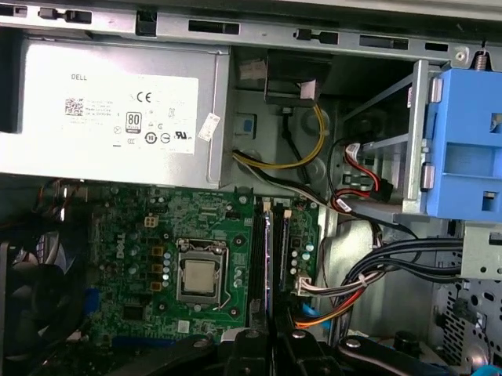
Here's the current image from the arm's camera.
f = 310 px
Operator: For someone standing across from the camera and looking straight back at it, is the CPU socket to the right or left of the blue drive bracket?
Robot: Right.
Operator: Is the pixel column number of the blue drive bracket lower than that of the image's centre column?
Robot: No.
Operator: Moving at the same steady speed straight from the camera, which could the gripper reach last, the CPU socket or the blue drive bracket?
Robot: The CPU socket.
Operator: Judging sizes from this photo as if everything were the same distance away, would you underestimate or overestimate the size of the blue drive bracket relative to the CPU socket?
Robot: Overestimate.
